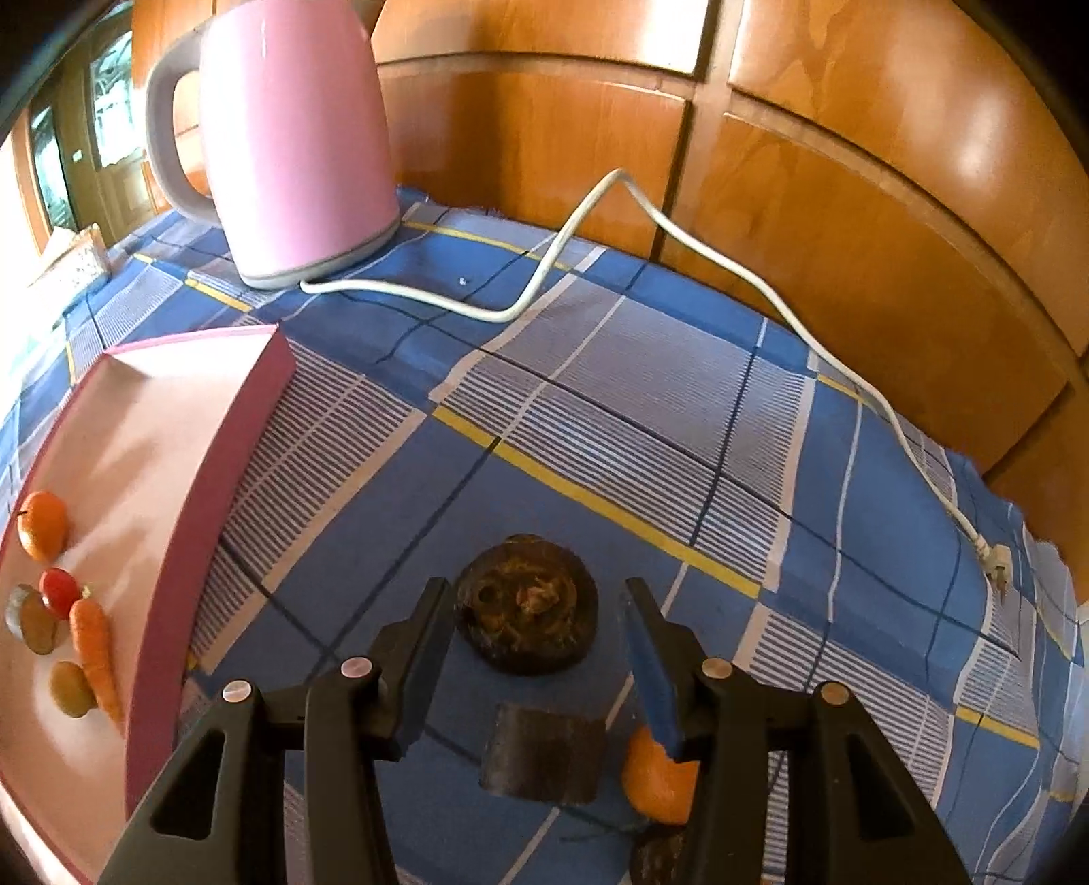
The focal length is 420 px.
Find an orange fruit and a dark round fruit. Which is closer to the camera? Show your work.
Orange fruit: at (659, 787), depth ≈ 9.0 cm
Dark round fruit: at (527, 597), depth ≈ 12.4 cm
Compare the depths: 9.0 < 12.4
Closer: orange fruit
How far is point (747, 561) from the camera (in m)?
0.162
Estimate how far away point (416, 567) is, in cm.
14.9
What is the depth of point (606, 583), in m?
0.154
